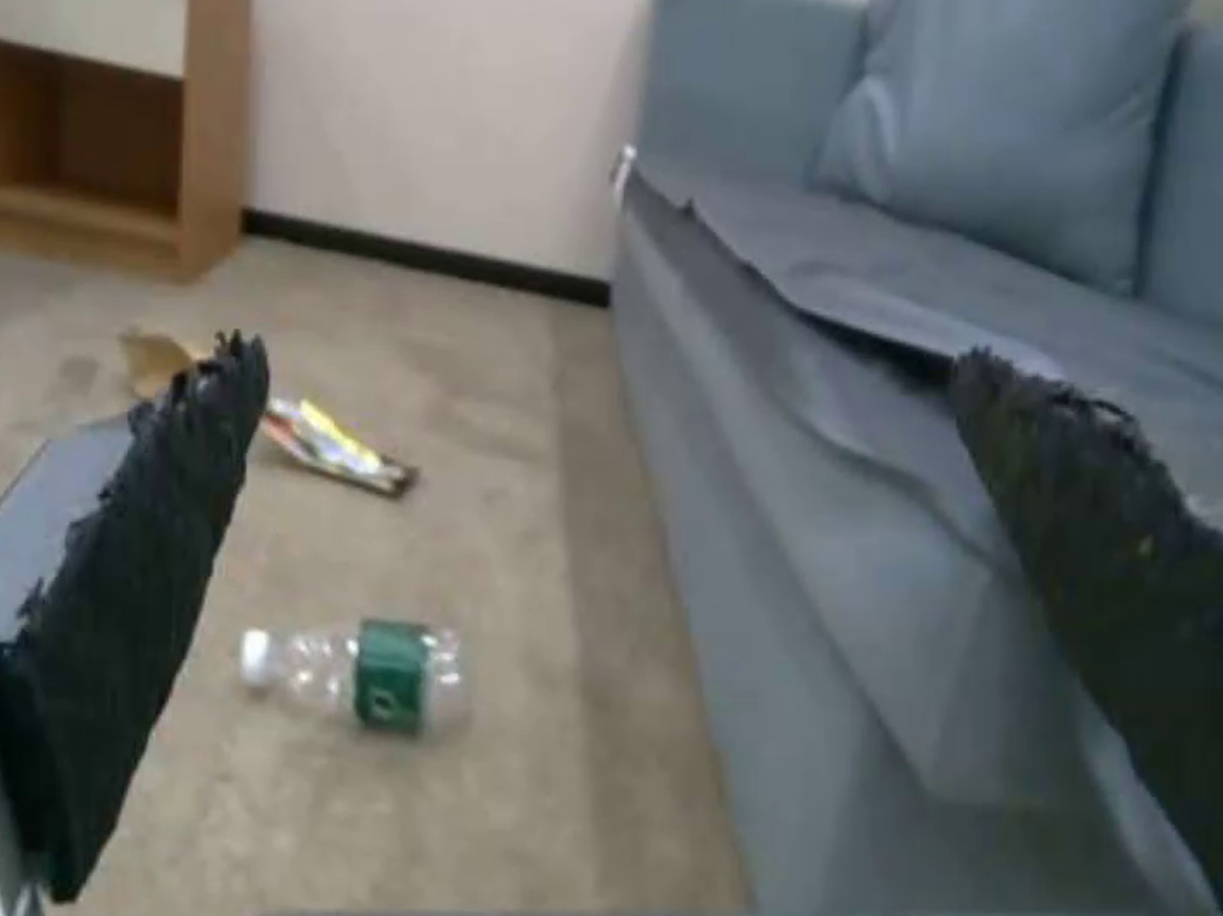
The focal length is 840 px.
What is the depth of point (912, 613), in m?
0.435
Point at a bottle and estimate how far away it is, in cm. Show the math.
Location: (357, 670)
Endpoints: (242, 679), (464, 679)
Span in pixels = 464 - 242 = 222 px
Physical span ≈ 18.2 cm
Depth = focal length × physical span / span in pixels = 840 × 18.2 / 222 = 68.9 cm
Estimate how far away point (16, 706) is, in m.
0.071
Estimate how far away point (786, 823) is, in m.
0.571
